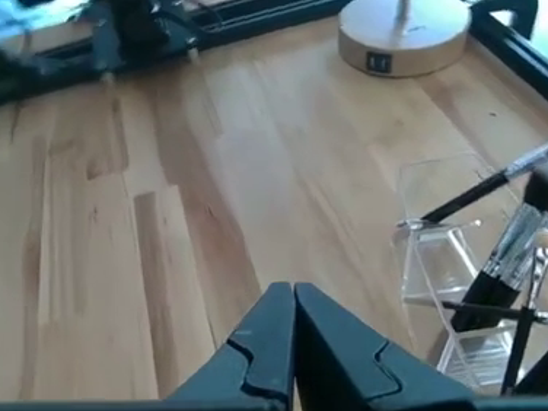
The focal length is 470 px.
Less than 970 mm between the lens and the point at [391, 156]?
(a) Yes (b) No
(a) Yes
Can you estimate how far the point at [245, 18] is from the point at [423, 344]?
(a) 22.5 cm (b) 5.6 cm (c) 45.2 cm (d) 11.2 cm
(c) 45.2 cm
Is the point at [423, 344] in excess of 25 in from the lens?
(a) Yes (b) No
(b) No
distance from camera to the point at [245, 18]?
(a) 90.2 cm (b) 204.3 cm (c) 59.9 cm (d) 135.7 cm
(c) 59.9 cm
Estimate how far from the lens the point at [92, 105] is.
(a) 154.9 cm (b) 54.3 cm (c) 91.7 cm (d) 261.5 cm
(b) 54.3 cm
